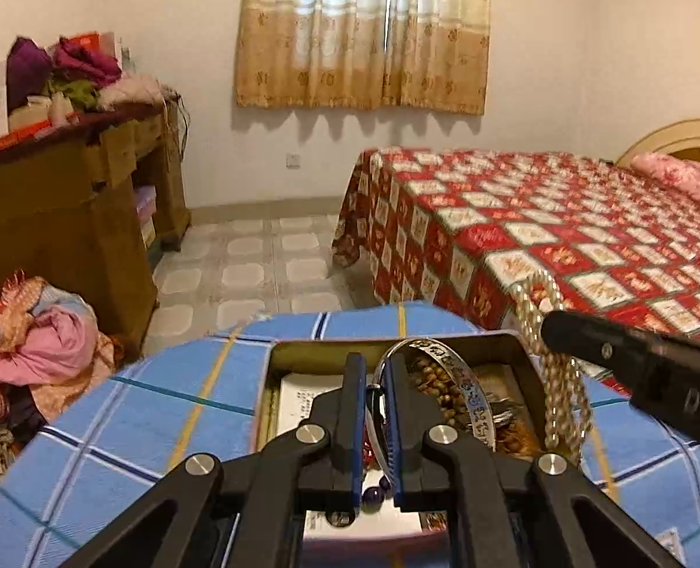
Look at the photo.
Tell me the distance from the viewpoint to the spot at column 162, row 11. roughly 1306 mm
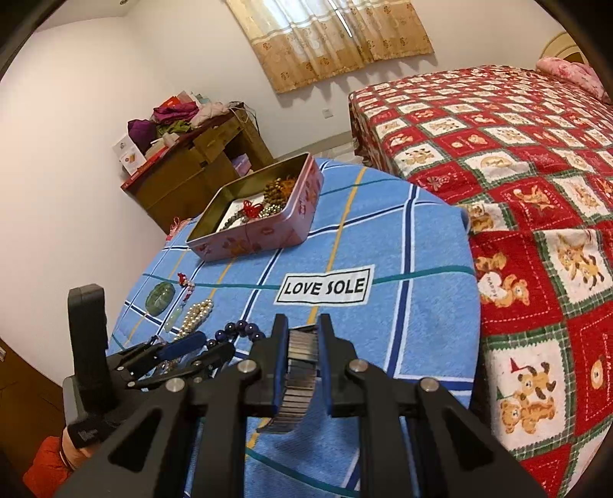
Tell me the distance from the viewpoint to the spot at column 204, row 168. roughly 1138 mm
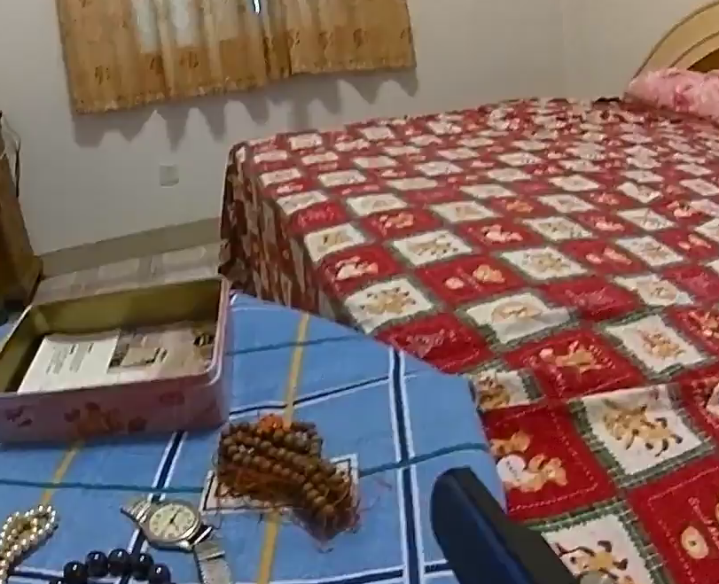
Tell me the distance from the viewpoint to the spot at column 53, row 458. roughly 338 mm
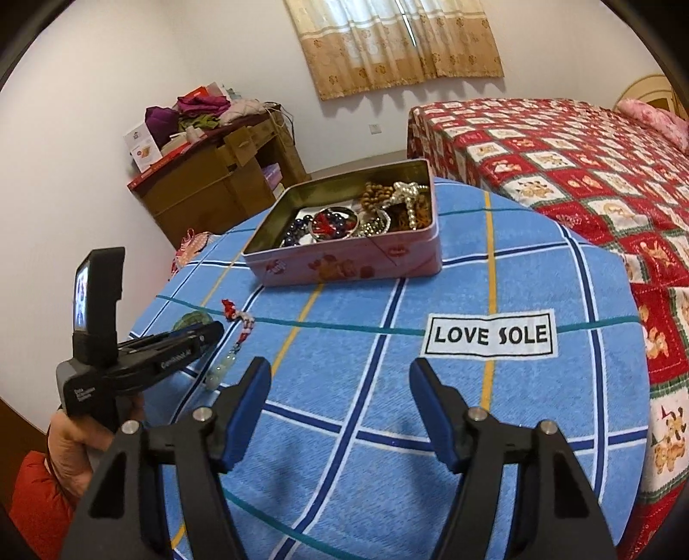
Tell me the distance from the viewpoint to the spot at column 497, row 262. roughly 191 mm
